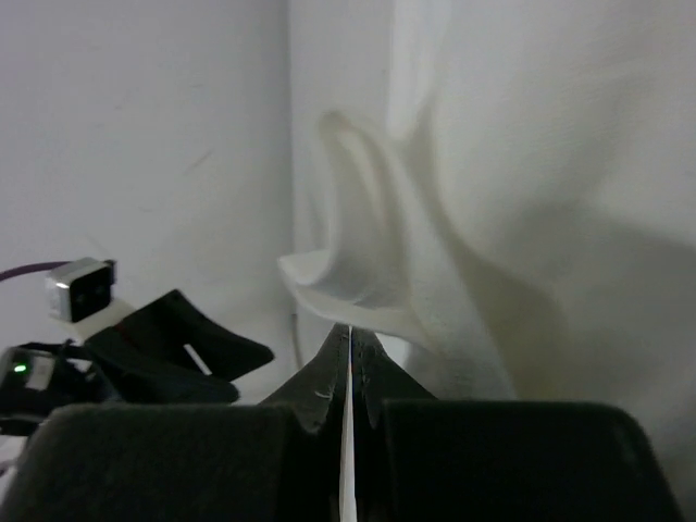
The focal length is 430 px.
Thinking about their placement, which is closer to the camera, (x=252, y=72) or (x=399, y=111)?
(x=399, y=111)

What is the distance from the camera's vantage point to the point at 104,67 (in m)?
0.657

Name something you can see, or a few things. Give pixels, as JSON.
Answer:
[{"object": "shirt", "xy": [370, 250]}]

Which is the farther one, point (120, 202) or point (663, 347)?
point (120, 202)

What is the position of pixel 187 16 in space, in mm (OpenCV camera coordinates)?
(-253, -377, 646)

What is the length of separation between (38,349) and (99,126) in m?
0.472

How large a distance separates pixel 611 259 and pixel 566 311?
0.022m

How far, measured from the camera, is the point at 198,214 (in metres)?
0.815

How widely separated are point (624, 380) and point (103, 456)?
0.097 meters

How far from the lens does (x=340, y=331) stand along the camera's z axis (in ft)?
0.428

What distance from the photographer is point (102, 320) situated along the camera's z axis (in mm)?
357

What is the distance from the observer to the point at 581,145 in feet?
0.315

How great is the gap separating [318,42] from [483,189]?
1.119 feet

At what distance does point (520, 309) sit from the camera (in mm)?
126

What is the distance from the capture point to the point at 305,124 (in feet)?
1.732

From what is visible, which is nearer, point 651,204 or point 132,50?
point 651,204

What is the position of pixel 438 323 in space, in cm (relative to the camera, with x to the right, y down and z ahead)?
(3.2, 2.2, 16.0)

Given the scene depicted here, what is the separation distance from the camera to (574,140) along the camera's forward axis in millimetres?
98
